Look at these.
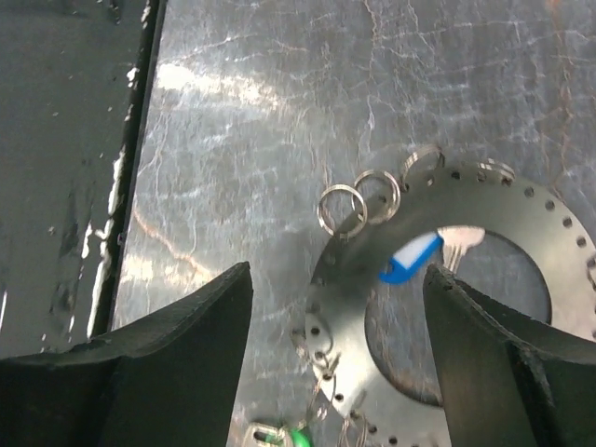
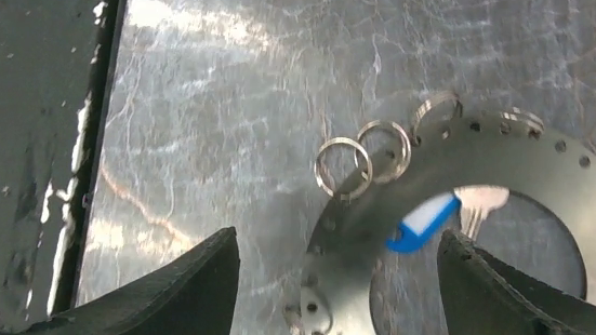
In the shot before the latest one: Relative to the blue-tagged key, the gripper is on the left.
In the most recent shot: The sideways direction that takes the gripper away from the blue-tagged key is left.
